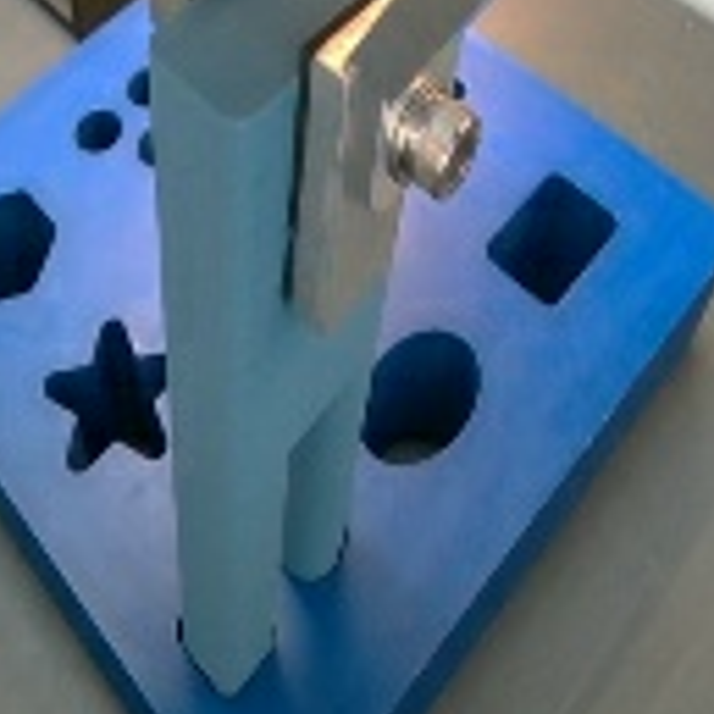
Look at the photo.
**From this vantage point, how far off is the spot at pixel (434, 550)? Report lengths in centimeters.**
That's 25.7 centimeters.

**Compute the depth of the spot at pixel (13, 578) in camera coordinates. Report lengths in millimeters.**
Close to 294 millimeters.

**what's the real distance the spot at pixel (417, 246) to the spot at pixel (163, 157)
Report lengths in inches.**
Roughly 7.2 inches in a straight line.

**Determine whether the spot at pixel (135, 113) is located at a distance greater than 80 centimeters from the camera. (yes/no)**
No.

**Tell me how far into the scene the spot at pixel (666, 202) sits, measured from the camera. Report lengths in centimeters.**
It's roughly 32.5 centimeters from the lens.

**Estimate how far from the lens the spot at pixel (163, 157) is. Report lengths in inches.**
It's roughly 5.2 inches from the lens.

